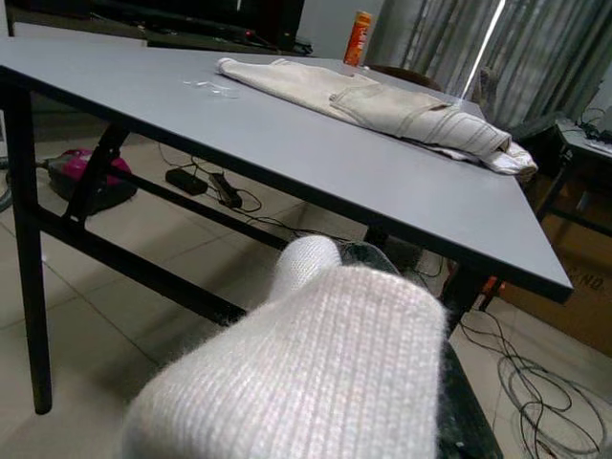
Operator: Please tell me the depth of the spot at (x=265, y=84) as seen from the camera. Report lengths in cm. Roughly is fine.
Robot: Relative to the camera, the spot at (x=265, y=84) sits at a depth of 61 cm.
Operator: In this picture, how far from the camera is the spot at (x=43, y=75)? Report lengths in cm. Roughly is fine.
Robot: The distance between the lens and the spot at (x=43, y=75) is 40 cm.
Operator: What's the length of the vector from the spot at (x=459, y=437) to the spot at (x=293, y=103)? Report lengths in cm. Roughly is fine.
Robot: The spot at (x=293, y=103) lies at a distance from the spot at (x=459, y=437) of about 57 cm.
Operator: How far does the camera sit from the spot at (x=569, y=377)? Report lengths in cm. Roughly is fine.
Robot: The camera is separated from the spot at (x=569, y=377) by 124 cm.
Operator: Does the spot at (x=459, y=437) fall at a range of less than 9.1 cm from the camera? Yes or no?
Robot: yes
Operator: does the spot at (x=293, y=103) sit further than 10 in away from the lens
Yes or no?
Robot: yes
